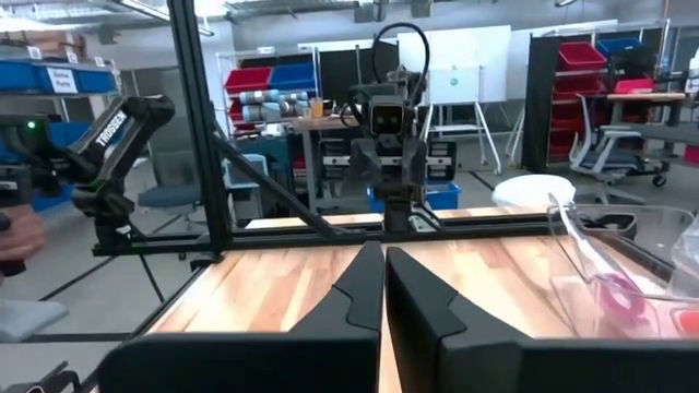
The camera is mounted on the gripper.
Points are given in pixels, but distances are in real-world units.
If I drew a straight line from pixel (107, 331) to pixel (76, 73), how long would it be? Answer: ~264.5 centimeters
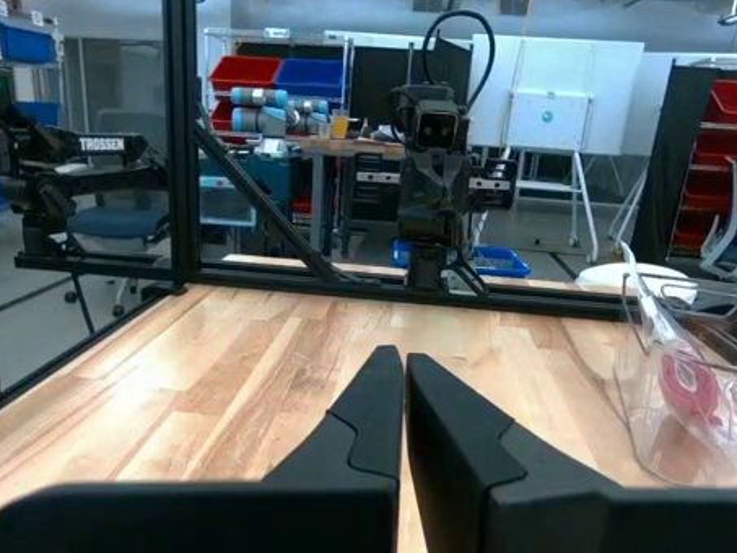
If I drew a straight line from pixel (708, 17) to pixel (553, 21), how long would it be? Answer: ~121.1 centimeters
